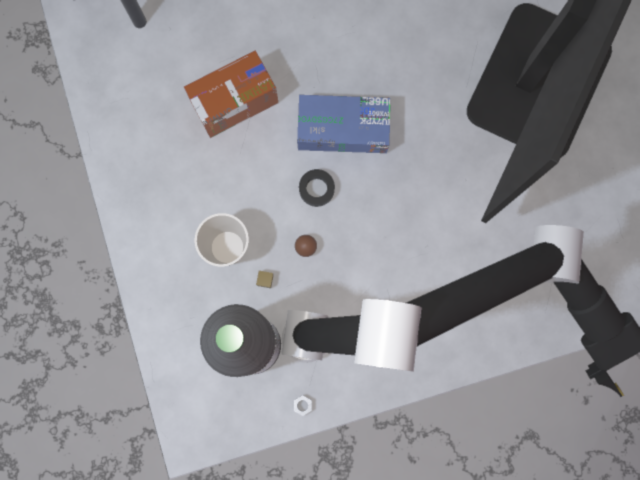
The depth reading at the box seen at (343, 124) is 1.21 meters.
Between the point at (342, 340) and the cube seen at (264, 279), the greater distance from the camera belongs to the cube seen at (264, 279).
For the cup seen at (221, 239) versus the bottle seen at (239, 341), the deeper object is the cup.
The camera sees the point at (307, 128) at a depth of 1.20 meters.
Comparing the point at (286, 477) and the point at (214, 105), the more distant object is the point at (286, 477).
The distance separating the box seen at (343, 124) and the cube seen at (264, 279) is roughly 0.26 meters.
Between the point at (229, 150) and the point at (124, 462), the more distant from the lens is the point at (124, 462).
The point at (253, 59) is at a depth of 1.20 meters.
